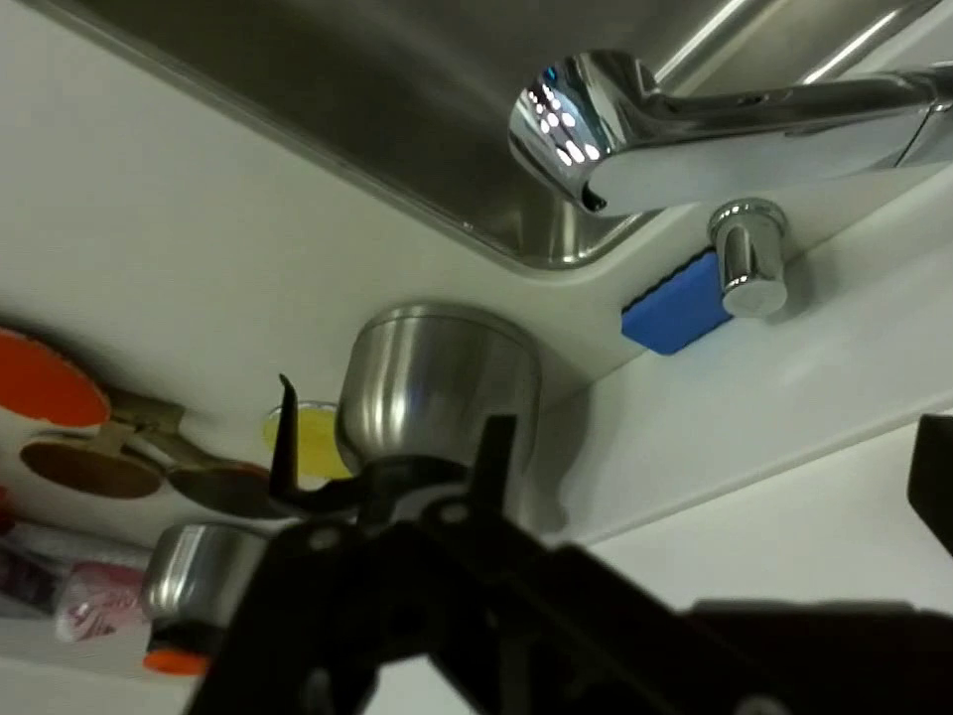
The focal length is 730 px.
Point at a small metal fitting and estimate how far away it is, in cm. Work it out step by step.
Pixel: (754, 259)
Endpoints: (718, 259), (784, 259)
Size in pixels = 784 - 718 = 66 px
Actual size ≈ 4.2 cm
Depth = focal length * actual size / size in pixels = 730 * 4.2 / 66 = 46.5 cm
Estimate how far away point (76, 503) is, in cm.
94.4
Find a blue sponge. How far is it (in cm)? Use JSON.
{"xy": [675, 302], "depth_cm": 54.0}
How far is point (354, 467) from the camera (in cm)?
56.7
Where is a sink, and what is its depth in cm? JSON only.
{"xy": [402, 90], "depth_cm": 54.1}
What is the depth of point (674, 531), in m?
0.51
